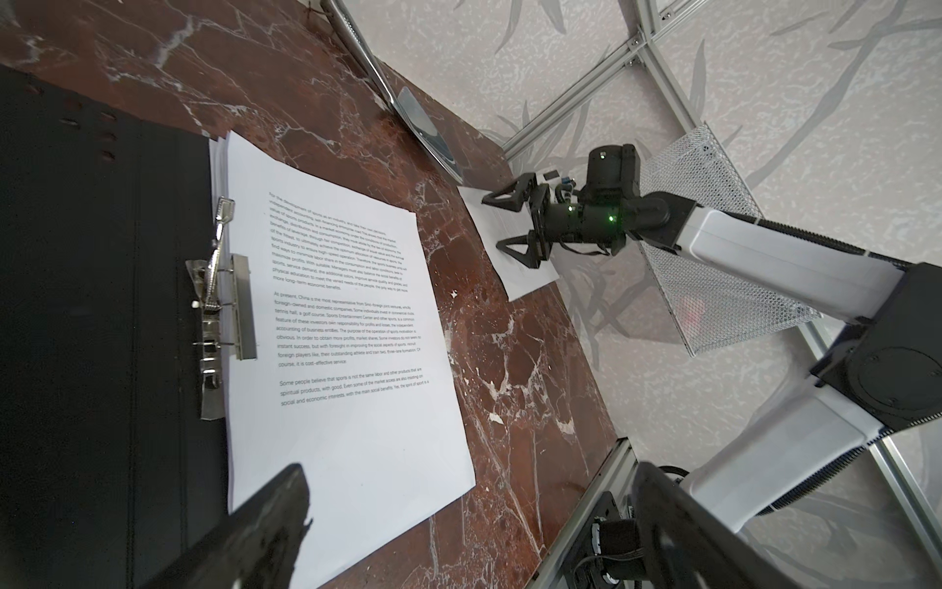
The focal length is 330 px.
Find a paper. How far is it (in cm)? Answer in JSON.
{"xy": [345, 403], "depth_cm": 26.7}
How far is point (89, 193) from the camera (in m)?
0.20
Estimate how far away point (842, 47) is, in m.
0.56
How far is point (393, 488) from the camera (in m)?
0.27
